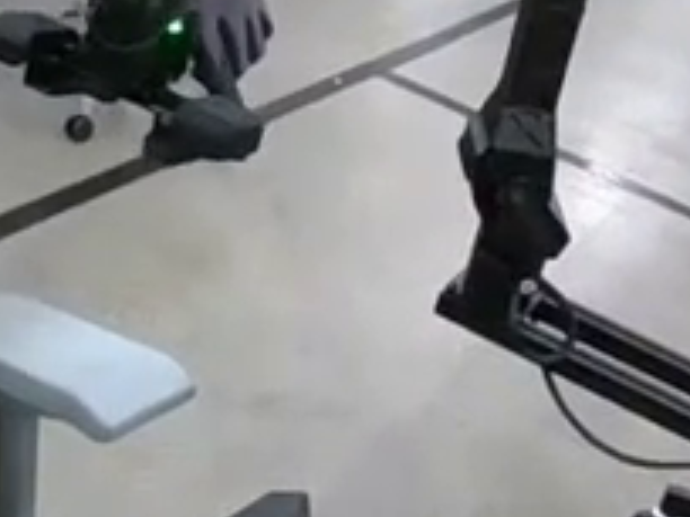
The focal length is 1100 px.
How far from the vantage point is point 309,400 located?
2194 millimetres

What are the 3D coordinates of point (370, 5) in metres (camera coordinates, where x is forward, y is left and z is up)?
(4.381, -0.111, 0.975)

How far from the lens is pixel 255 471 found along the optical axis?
1.985 m

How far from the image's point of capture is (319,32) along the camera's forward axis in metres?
3.998

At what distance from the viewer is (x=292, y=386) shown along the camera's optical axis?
2228 millimetres

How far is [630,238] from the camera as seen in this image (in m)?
2.965

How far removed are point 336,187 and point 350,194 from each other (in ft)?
0.158

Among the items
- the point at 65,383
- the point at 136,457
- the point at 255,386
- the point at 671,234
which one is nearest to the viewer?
the point at 65,383

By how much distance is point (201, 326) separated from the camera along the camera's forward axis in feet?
7.679

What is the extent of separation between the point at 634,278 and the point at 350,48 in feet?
5.082

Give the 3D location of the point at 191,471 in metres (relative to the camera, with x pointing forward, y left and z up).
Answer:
(1.956, 0.268, -0.379)

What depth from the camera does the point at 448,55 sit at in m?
4.081

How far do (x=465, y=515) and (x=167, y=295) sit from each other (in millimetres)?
831

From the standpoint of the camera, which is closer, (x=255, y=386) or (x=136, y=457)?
(x=136, y=457)

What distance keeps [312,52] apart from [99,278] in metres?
1.613

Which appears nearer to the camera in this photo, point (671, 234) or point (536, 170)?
point (536, 170)

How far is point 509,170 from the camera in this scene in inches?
30.84

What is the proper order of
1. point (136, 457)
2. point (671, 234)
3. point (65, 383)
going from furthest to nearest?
point (671, 234), point (136, 457), point (65, 383)

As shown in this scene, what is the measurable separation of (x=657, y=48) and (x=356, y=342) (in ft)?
8.300

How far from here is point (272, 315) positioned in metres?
2.430

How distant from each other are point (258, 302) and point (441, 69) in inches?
68.31

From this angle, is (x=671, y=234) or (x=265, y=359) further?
(x=671, y=234)

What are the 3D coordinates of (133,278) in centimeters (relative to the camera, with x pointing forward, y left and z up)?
(245.4, 45.2, -4.9)
